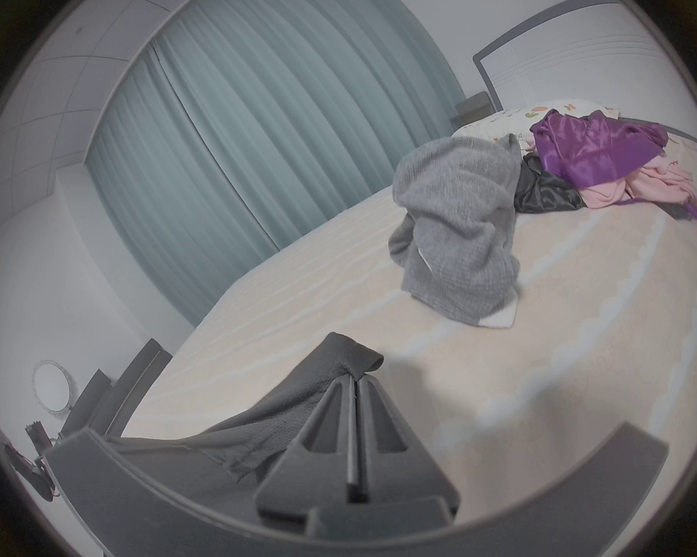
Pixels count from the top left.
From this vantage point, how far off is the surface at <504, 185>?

roughly 17.6 centimetres

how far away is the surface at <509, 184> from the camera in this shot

roughly 17.8 centimetres

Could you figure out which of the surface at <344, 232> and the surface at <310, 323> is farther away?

the surface at <344, 232>

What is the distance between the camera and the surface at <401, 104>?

roughly 97.1 centimetres

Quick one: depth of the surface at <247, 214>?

roughly 126.7 centimetres

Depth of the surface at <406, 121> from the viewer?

roughly 102.7 centimetres

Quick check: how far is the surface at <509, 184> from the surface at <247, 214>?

roughly 146.9 centimetres

